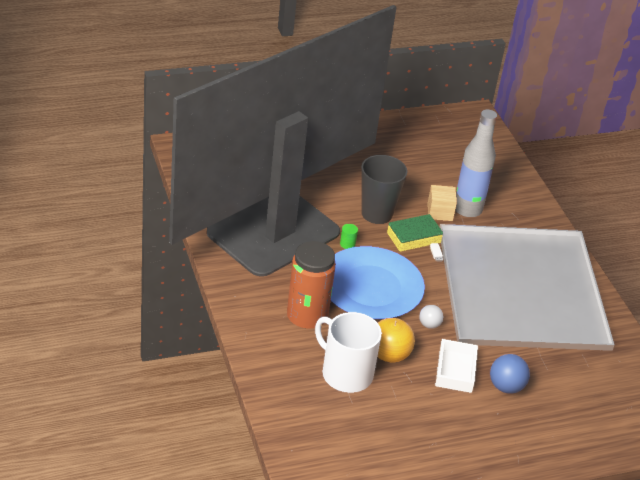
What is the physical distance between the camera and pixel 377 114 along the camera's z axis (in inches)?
100.45

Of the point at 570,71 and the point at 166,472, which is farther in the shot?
the point at 570,71

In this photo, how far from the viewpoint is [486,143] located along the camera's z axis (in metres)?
2.524

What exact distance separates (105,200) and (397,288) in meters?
1.381

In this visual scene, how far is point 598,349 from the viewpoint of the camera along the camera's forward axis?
7.807 ft

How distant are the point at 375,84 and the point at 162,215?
642 millimetres

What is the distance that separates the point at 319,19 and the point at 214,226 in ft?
6.651

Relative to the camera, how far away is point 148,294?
3.027 metres

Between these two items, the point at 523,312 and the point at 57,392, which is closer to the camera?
the point at 523,312

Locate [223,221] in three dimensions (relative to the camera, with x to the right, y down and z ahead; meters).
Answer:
(-0.185, -0.035, 2.529)

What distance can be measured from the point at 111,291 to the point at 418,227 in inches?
42.51

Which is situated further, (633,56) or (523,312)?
(633,56)

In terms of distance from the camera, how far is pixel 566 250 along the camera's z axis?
257.6 cm

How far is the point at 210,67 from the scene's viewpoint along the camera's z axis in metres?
2.674

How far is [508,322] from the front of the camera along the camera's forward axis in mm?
2407

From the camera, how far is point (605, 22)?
148.46 inches

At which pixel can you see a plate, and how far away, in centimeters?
(375,282), 245.1 centimeters

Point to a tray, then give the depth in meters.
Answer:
(456,366), 2.310 meters

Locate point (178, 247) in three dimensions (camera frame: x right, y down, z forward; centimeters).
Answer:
(-31.7, 1.7, 295.8)
